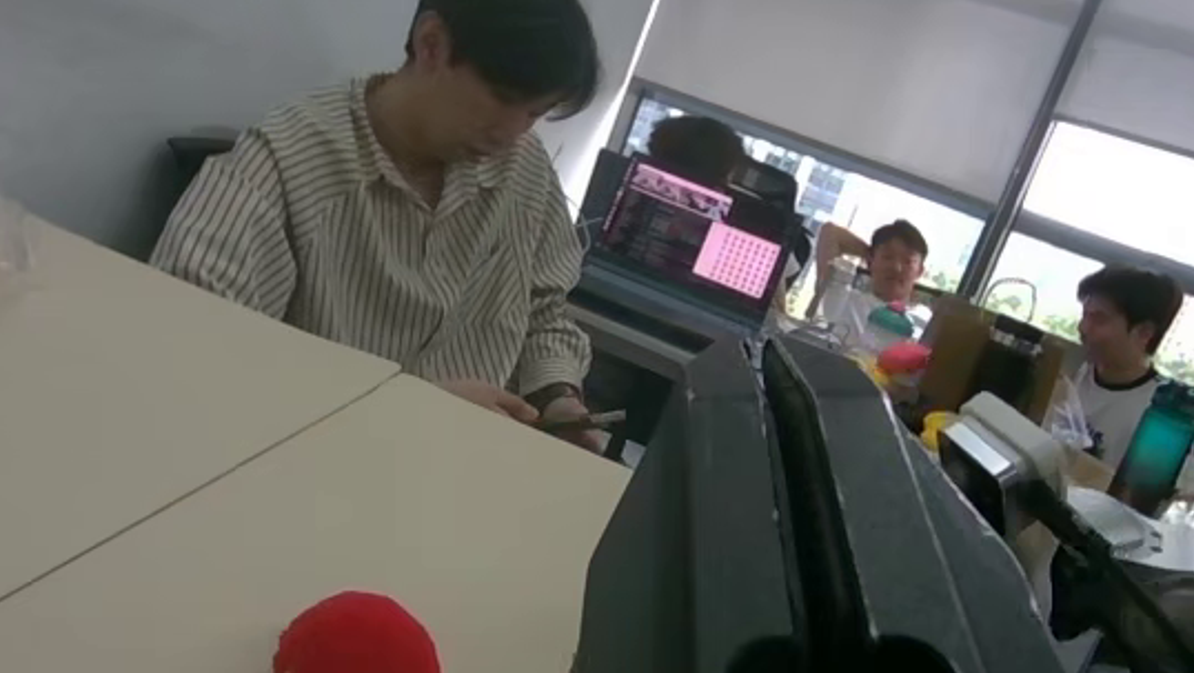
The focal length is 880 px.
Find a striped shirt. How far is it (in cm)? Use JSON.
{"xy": [302, 225], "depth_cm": 93.5}
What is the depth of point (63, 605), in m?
0.359
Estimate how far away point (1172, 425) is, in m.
1.304
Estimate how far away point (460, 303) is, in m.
1.028
